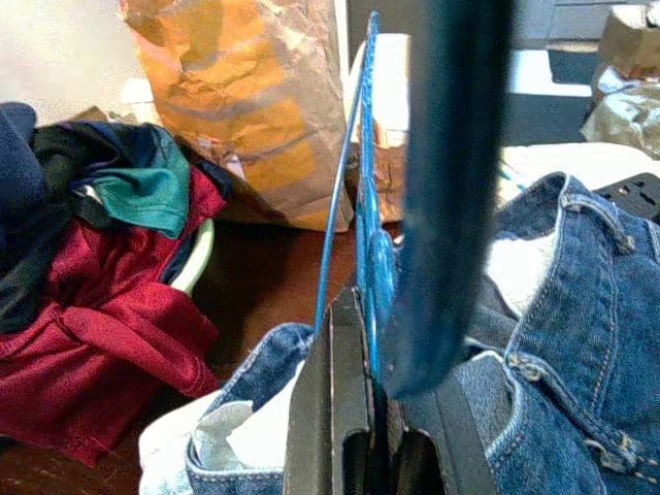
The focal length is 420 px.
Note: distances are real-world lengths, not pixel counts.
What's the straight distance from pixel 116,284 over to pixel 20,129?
13.5 cm
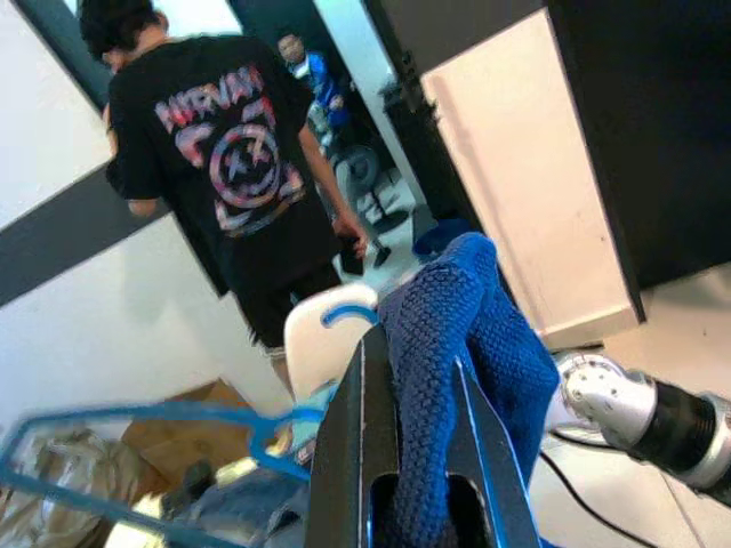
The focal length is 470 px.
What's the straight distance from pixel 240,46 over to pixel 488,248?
112.4 cm
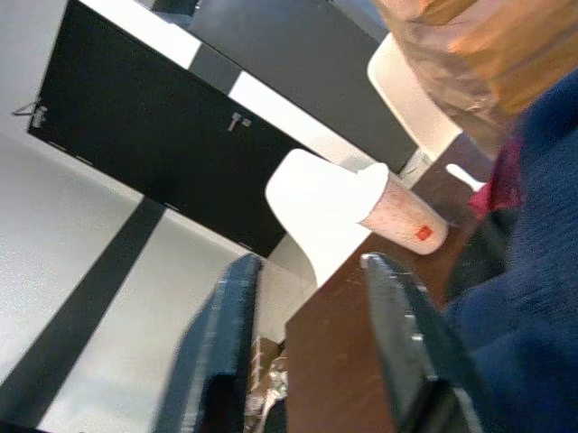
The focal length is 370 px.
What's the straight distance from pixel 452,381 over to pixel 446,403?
0.4 cm
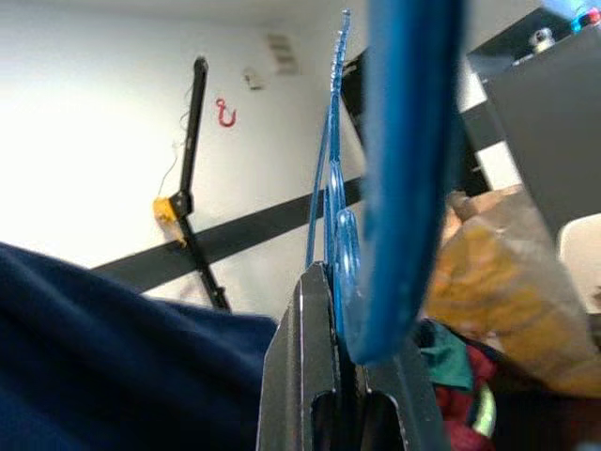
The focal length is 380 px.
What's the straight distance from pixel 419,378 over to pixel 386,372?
0.7 cm
